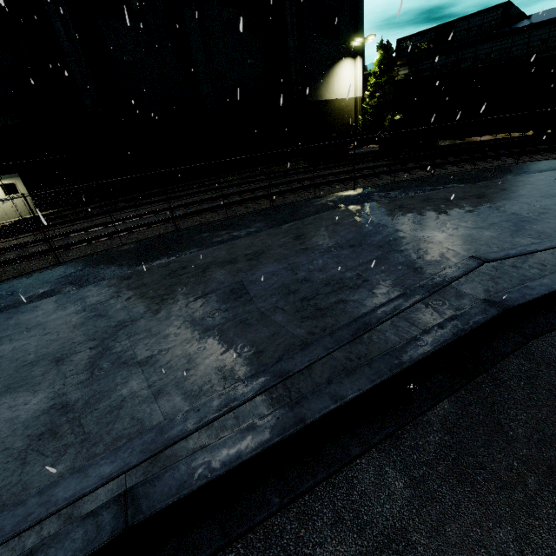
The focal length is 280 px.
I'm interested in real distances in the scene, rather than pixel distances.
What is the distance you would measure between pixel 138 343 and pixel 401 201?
8.99 meters

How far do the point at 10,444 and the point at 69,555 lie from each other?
5.53 ft

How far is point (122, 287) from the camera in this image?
6.28 m

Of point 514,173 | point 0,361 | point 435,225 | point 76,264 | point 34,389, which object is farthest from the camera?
point 514,173

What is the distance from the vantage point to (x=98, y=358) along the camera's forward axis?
420 centimetres

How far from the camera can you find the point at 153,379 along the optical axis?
145 inches

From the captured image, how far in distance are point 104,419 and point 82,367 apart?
1.26m

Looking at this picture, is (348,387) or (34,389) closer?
(348,387)

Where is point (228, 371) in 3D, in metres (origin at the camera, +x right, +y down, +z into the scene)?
(-0.65, 1.22, 3.62)

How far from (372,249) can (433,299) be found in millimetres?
2169

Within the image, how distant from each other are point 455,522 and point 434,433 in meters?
0.75

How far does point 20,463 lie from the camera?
113 inches

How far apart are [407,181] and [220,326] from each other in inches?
475

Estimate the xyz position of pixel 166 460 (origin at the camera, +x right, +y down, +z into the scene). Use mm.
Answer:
(-1089, 1776, 2713)

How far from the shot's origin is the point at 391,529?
2.24 metres

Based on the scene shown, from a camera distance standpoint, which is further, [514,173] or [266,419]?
[514,173]

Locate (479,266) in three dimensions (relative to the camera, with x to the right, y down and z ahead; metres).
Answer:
(3.70, -0.21, 5.09)

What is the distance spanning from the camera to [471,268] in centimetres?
504

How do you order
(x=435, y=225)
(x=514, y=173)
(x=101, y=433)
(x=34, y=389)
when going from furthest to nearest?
1. (x=514, y=173)
2. (x=435, y=225)
3. (x=34, y=389)
4. (x=101, y=433)

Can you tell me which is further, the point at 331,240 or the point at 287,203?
the point at 287,203

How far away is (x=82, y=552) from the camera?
2.14m

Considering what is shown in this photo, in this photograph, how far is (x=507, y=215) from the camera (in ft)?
23.2

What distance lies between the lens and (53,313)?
5.65 metres
